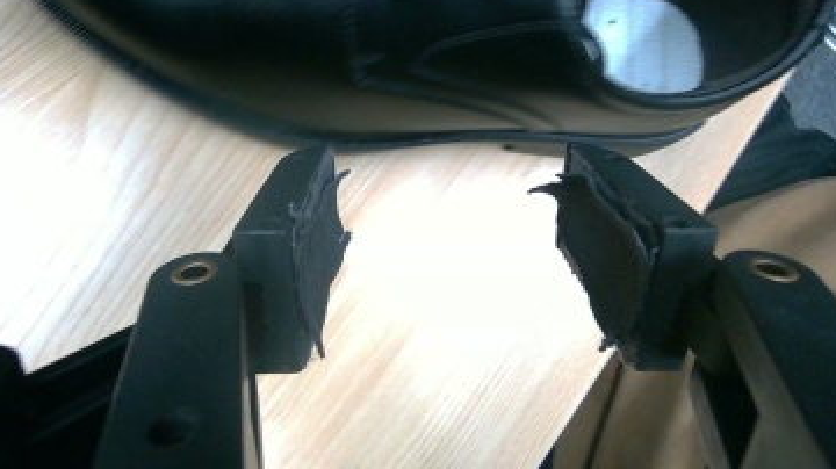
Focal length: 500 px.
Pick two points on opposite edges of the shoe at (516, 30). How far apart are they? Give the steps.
Actual span ≈ 25.9 cm
Edge pixels: (80, 30), (823, 30)
Span in pixels = 823 - 80 = 743 px
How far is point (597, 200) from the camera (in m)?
0.093
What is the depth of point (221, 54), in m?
0.169
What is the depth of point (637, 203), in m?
0.083
